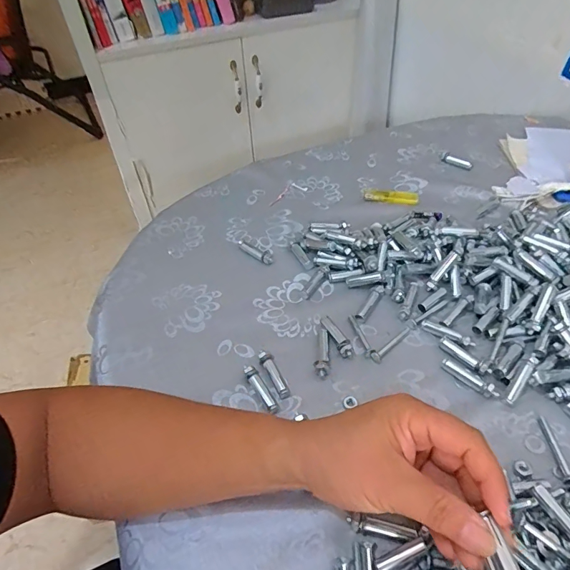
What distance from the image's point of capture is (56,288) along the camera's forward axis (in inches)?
58.45

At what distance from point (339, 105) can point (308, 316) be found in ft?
3.422

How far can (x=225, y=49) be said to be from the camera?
106.4 cm

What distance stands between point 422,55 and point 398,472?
1217 millimetres

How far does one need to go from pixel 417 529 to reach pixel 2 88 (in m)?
2.533

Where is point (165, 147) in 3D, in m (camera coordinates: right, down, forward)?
(-0.393, -0.453, 1.354)

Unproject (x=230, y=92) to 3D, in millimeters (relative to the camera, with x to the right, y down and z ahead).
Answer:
(-153, -538, 1149)

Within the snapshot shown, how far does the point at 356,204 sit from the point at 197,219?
230mm

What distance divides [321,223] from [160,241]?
222 millimetres

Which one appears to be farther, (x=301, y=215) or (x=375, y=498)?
(x=301, y=215)

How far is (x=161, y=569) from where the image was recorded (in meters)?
0.306

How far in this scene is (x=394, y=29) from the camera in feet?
3.844

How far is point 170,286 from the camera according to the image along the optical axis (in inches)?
19.62

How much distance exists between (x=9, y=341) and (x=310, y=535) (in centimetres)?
149.8

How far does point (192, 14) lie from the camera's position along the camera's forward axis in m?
1.073

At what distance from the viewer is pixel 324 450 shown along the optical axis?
0.855 feet

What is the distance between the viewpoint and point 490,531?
0.230m

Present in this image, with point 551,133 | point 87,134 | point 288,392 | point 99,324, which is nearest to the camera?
point 288,392

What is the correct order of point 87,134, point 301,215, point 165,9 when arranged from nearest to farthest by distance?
point 301,215, point 165,9, point 87,134

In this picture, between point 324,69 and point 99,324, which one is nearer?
point 99,324

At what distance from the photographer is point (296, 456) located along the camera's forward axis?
10.56 inches

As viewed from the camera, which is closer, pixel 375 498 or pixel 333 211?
pixel 375 498

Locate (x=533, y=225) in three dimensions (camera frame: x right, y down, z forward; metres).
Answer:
(0.304, -0.072, 0.501)
